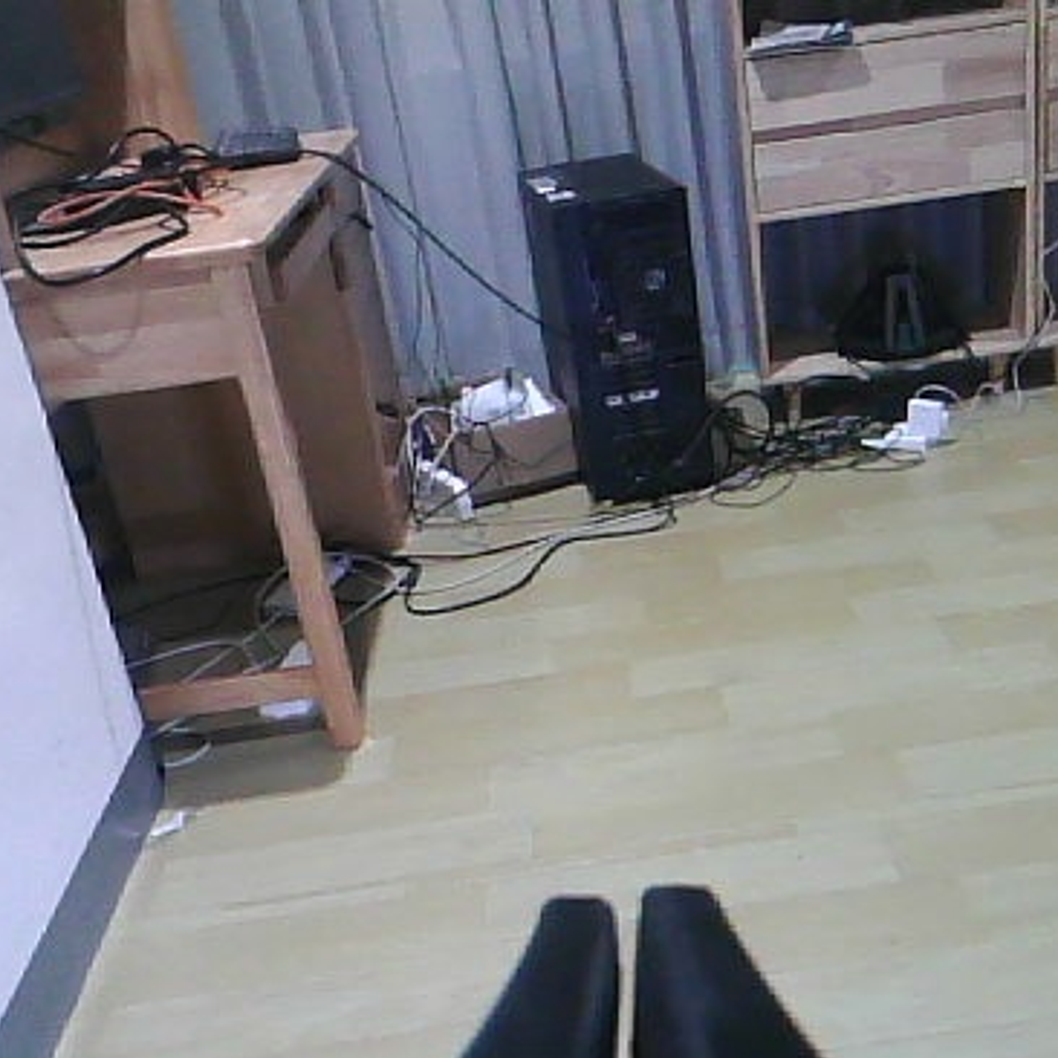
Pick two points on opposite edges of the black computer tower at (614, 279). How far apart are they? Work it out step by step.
True size ≈ 70.8 cm
Endpoints: (599, 157), (642, 498)
Apparent size = √((642 - 599)² + (498 - 157)²) = 344 px
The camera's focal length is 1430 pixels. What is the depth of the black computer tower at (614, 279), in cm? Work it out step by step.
Depth = focal length · true size / apparent size = 1430 · 70.8 / 344 = 294.3 cm
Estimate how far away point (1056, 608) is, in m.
2.199
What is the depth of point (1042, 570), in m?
2.327
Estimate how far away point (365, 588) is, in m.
2.643
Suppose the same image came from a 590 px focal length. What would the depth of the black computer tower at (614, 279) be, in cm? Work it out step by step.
Depth = focal length · true size / apparent size = 590 · 70.8 / 344 = 121.4 cm
